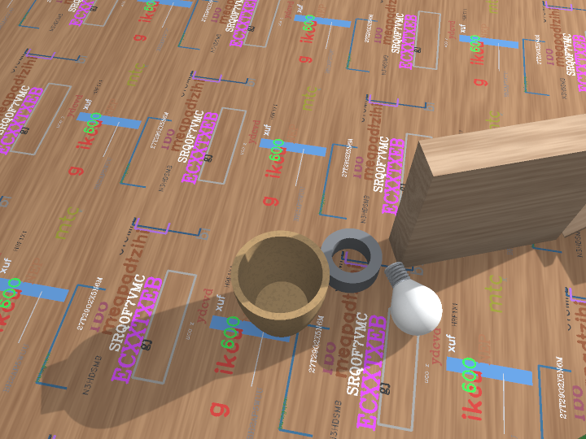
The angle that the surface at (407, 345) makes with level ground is 0 deg.
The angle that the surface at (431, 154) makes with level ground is 0 deg.
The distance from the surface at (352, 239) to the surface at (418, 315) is 3 in.
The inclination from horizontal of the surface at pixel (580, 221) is 35 deg.
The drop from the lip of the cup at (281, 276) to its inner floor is 2 in.
